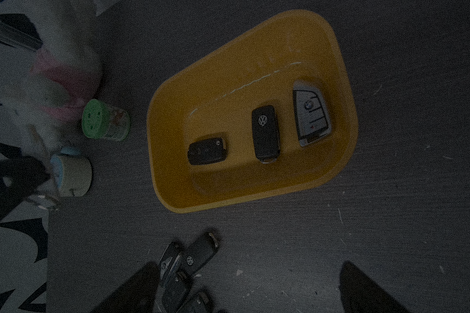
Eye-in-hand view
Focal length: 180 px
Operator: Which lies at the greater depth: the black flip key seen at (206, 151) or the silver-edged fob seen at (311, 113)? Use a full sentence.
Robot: In terms of distance to the camera, between the black flip key seen at (206, 151) and the silver-edged fob seen at (311, 113) the larger belongs to the black flip key.
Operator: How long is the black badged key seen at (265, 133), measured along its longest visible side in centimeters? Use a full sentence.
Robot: Taking its longest dimension, the black badged key seen at (265, 133) measures about 6.6 centimeters.
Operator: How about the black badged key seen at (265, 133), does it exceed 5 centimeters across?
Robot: No.
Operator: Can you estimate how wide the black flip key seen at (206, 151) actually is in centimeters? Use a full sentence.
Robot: The black flip key seen at (206, 151) is approximately 3.4 centimeters in width.
